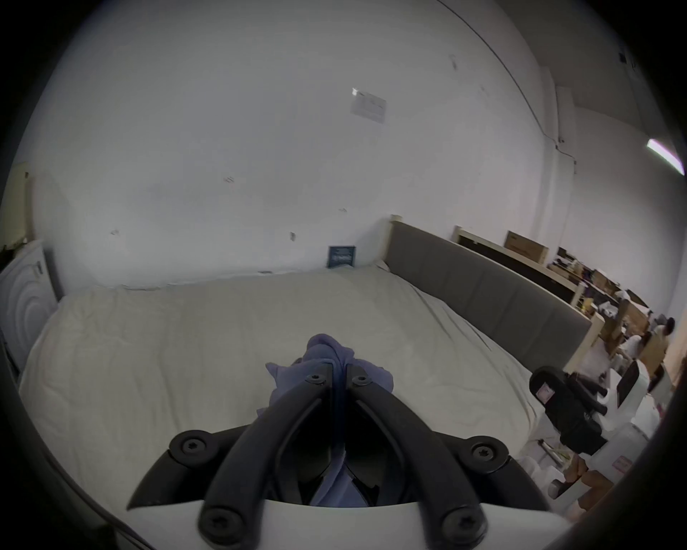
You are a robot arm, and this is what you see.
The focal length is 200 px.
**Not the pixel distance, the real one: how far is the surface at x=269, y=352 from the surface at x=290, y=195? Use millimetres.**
749

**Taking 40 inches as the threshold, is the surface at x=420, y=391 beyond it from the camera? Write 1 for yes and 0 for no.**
0

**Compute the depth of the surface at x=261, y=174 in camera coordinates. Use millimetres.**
834

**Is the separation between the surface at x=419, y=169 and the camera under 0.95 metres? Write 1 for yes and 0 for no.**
0

